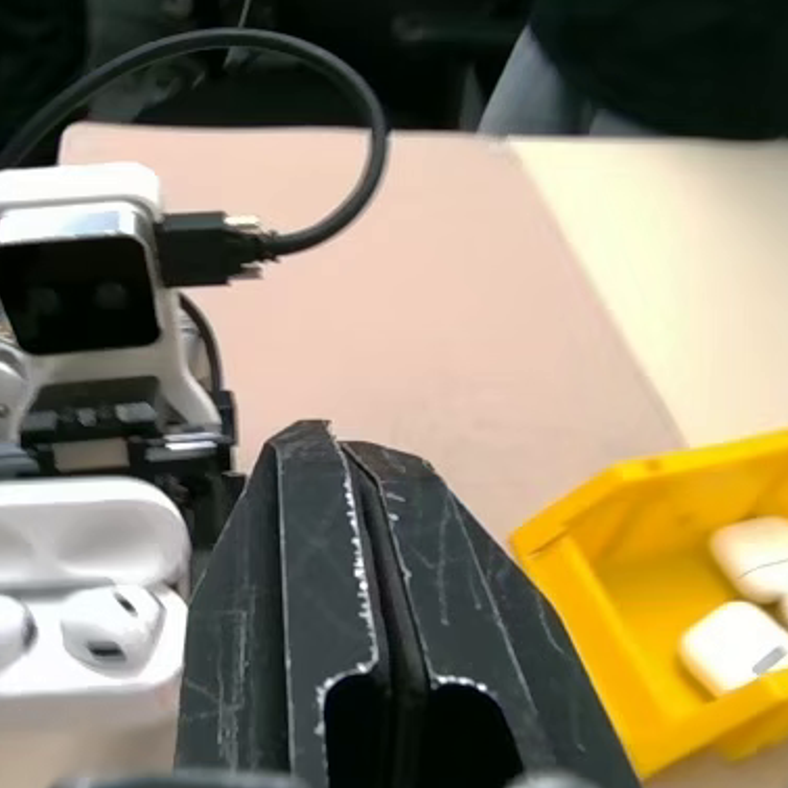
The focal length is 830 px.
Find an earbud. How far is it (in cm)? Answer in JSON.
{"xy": [109, 623], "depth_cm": 15.2}
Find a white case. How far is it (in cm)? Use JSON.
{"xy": [30, 540], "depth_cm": 17.1}
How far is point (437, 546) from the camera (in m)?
0.069
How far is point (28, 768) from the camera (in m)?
0.328
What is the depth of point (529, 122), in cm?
91.1
